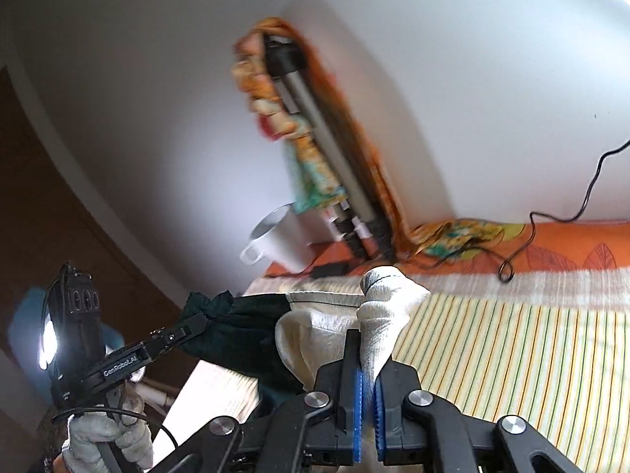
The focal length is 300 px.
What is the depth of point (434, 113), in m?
0.281
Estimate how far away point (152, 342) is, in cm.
20.6
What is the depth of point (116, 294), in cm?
118.8
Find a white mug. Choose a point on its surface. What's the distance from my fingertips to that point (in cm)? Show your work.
Where the fingertips would meet: at (361, 345), depth ≈ 12.9 cm
White mug: at (278, 236), depth ≈ 46.8 cm
Forward = object depth - fingertip depth = 46.8 - 12.9 = 33.9 cm
Right of the fingertips ≈ -12.9 cm
Down from the fingertips ≈ -7.7 cm
Distance = √(forward² + right² + down²) = √(33.9² + (-12.9)² + (-7.7)²) = 37.1 cm
